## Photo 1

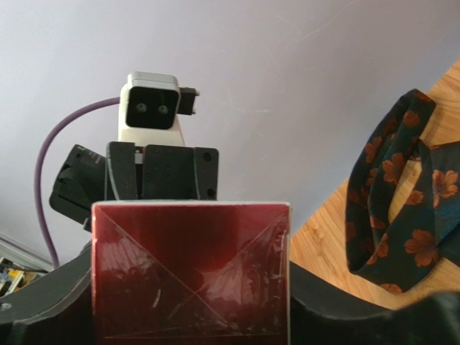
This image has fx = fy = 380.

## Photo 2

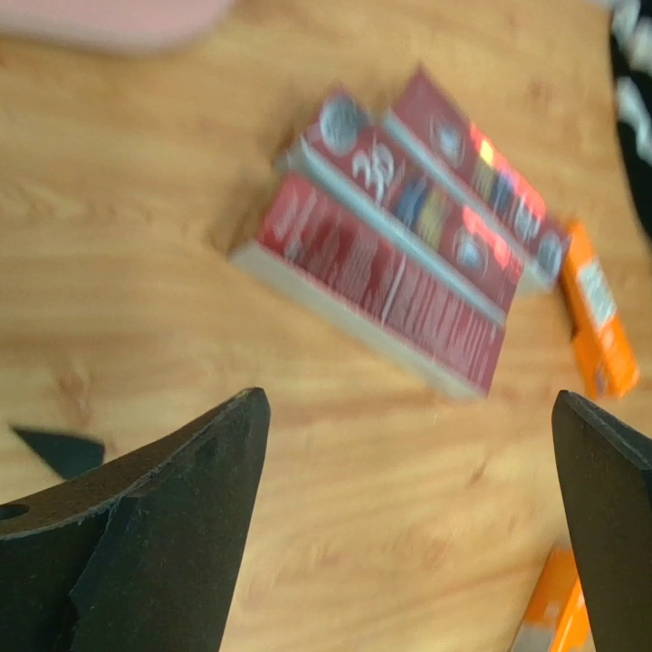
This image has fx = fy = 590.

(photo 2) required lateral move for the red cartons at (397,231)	left
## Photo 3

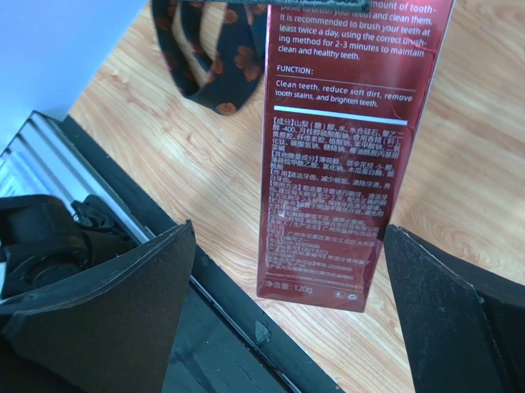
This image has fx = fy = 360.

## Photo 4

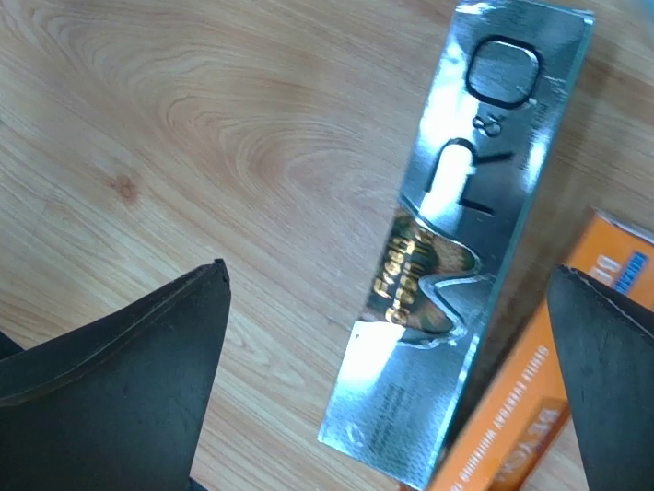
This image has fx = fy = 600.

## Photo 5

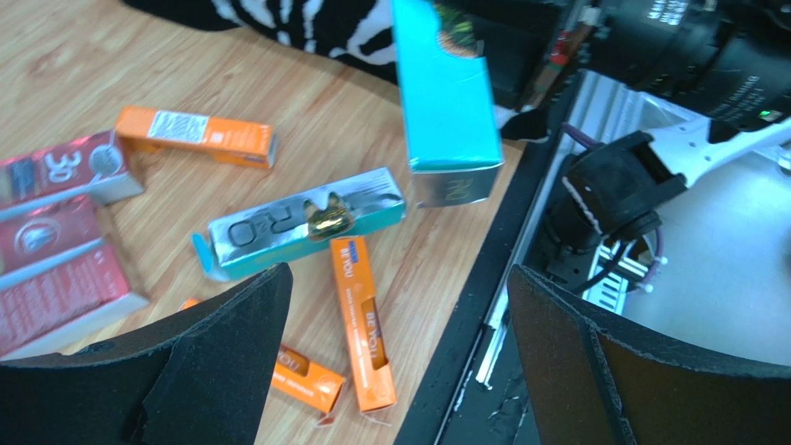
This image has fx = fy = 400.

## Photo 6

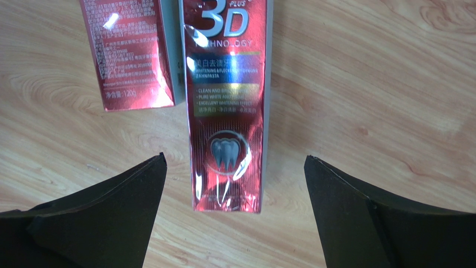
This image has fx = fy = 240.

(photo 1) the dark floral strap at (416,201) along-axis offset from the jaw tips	196 mm
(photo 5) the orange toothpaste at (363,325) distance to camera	364 mm
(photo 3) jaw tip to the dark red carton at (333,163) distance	38 mm
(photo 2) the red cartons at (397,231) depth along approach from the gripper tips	221 mm
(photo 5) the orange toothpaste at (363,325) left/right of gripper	left
